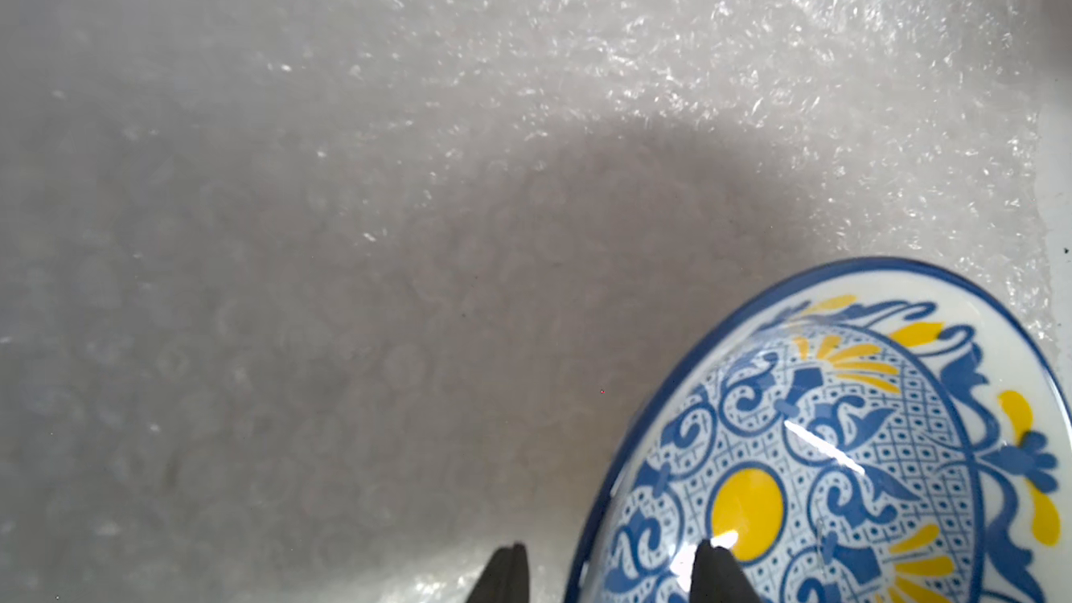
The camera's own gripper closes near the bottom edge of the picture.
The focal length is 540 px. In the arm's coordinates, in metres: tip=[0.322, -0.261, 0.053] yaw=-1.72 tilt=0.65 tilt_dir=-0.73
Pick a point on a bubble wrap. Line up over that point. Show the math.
Bubble wrap: pixel (346, 120)
Spot straight below the gripper: (546, 497)
Offset right in the image ≈ -0.046 m
Offset up in the image ≈ 0.081 m
Image right, in the arm's axes = (cos(yaw), sin(yaw)) = (cos(-1.72), sin(-1.72)) = (-0.149, -0.989)
Image up, in the arm's axes = (-sin(yaw), cos(yaw)) = (0.989, -0.149)
Move = offset right × image right + offset up × image up = -0.046 × (-0.149, -0.989) + 0.081 × (0.989, -0.149) = (0.087, 0.033) m
Target = tip + move = (0.322, -0.261) + (0.087, 0.033) = (0.409, -0.228) m
Length of the move = √(0.087² + 0.033²) = 0.093 m
Lined up before moving (within 0.02 m)? 0.093 ≥ 0.02, so no
